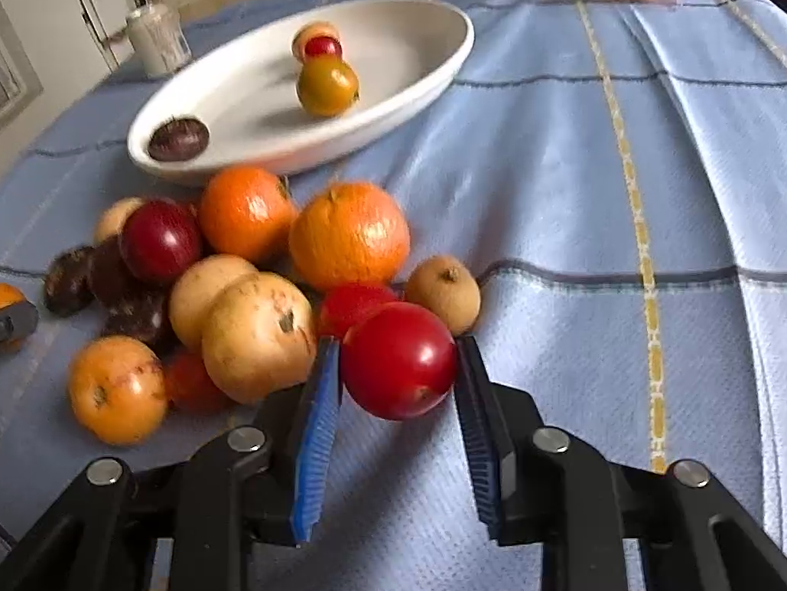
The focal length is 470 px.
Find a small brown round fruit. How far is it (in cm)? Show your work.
Position in the image: (443, 285)
Edge pixels: (415, 267), (477, 314)
Size in the image = √((477 − 415)² + (314 − 267)²) = 78 px
Actual size ≈ 2.6 cm
Depth = focal length × actual size / size in the image = 470 × 2.6 / 78 = 15.7 cm
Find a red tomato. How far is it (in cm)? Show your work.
Position in the image: (401, 358)
Edge pixels: (353, 399), (444, 327)
Size in the image = √((444 − 353)² + (399 − 327)²) = 116 px
Actual size ≈ 3.0 cm
Depth = focal length × actual size / size in the image = 470 × 3.0 / 116 = 12.2 cm
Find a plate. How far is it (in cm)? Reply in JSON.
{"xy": [404, 47], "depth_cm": 34.7}
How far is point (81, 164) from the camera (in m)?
0.39
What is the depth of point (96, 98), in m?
0.53
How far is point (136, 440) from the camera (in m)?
0.15
